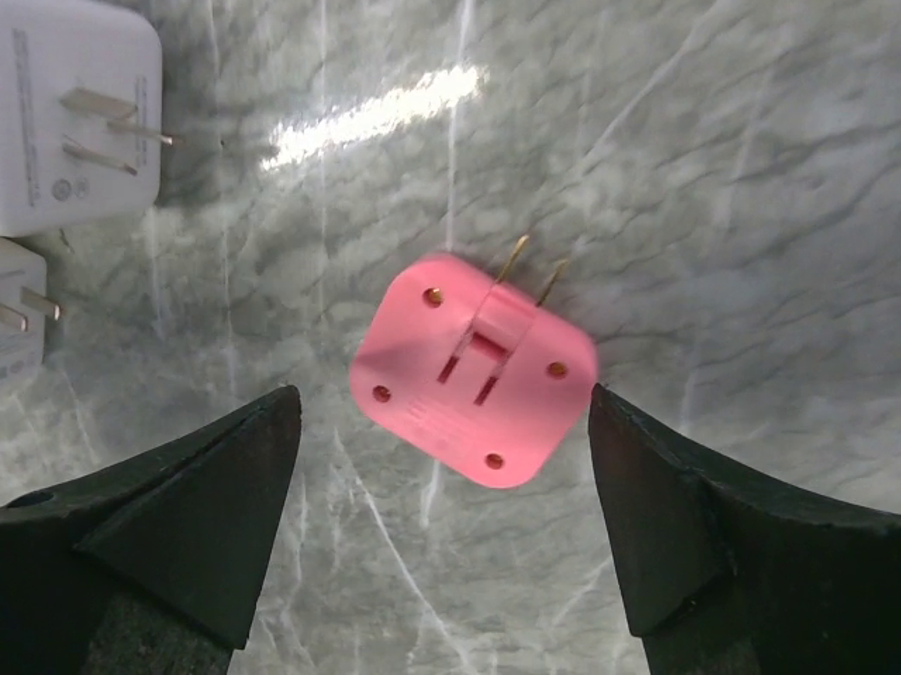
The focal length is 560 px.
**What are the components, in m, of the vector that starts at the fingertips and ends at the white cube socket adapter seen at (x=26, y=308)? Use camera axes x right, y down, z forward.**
[-0.154, -0.028, 0.052]

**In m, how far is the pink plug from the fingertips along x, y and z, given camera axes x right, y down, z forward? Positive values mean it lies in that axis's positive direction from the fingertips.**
[0.007, -0.009, 0.010]

